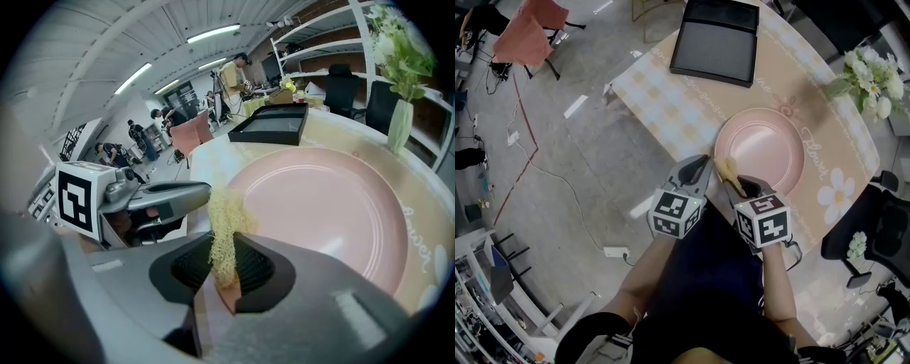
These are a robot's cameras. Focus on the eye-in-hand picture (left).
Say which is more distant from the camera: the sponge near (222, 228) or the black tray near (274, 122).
the black tray
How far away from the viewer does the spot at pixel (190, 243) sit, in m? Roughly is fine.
0.08m
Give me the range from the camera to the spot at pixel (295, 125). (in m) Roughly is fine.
0.28m
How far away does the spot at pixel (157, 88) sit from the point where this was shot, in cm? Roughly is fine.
352cm
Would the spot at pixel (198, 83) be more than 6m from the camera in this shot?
no
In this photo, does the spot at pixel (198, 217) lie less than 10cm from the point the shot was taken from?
no
